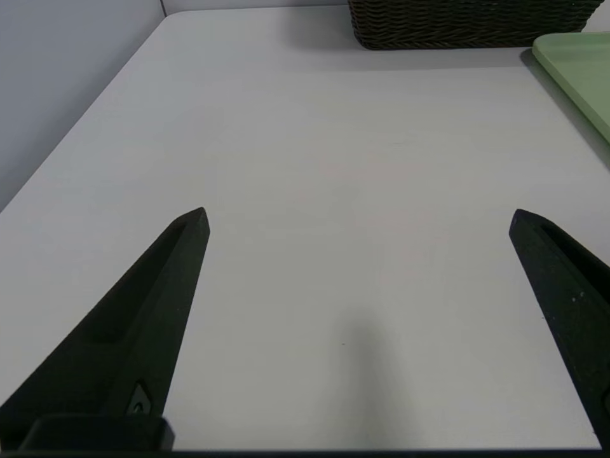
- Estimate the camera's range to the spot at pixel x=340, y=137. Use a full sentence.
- From where the picture was taken, the spot at pixel x=340, y=137 is about 31.7 cm away.
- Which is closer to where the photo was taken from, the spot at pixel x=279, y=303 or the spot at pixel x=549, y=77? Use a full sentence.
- For the spot at pixel x=279, y=303 versus the spot at pixel x=549, y=77, closer to the camera is the spot at pixel x=279, y=303.
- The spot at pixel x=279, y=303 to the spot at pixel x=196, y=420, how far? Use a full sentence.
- The distance separating the spot at pixel x=279, y=303 and the spot at pixel x=196, y=420 is roughly 6.6 cm.
